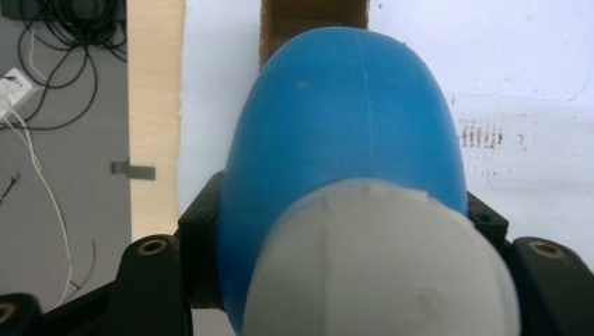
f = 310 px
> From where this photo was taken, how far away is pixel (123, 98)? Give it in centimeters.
It's about 107.2cm away.
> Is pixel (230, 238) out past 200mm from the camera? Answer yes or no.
no
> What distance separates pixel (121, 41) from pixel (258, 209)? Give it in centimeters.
Around 120.8cm, point to point.
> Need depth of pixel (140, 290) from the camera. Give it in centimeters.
Approximately 6.7cm.
